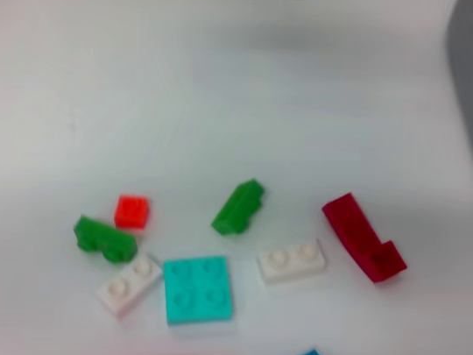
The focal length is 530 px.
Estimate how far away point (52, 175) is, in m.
0.31
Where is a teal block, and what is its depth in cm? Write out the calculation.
Position in the image: (197, 281)
Edges: (165, 293), (229, 287)
Span in pixels = √((229 - 165)² + (293 - 287)²) = 64 px
Actual span ≈ 3.1 cm
Distance from the camera = focal length · actual span / span in pixels = 530 · 3.1 / 64 = 25.7 cm
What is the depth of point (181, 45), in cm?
37.3
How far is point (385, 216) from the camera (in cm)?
29.0
